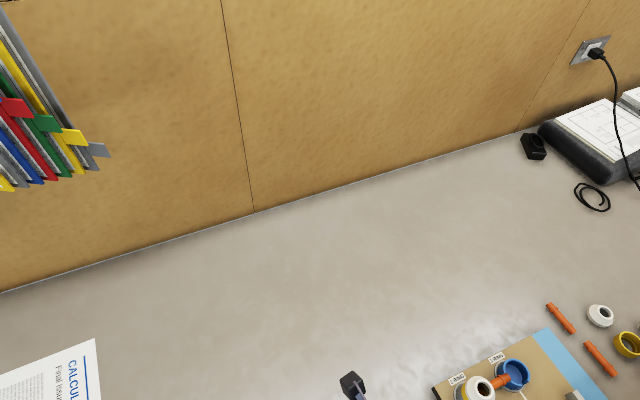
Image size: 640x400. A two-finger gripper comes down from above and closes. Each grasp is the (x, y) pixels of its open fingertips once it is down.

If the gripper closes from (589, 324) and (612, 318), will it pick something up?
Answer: Yes

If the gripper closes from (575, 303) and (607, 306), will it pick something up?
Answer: No

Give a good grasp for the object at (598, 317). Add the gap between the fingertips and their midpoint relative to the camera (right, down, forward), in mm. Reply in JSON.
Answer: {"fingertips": [[584, 303], [611, 331]], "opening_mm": 72, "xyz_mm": [631, 266, 838]}

